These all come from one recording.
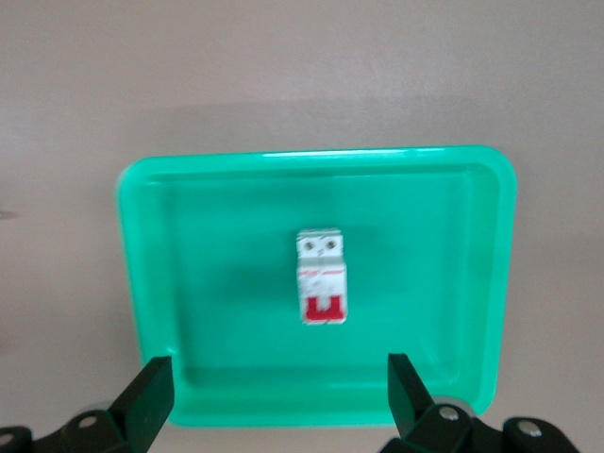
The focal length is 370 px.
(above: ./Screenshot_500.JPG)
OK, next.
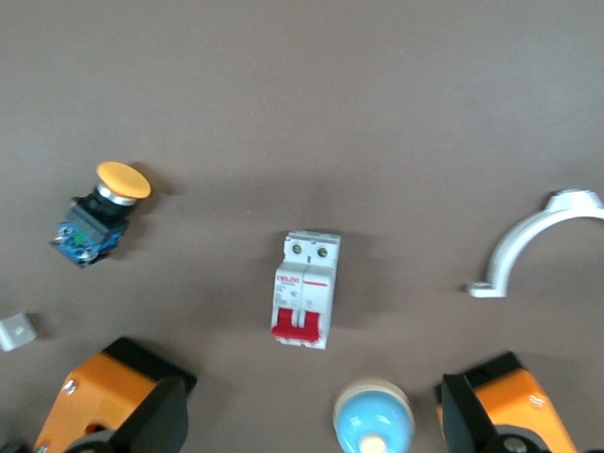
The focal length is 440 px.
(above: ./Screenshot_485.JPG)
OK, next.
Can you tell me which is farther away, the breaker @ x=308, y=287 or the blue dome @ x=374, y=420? The blue dome.
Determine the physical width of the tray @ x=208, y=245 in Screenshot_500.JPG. 33.2 cm.
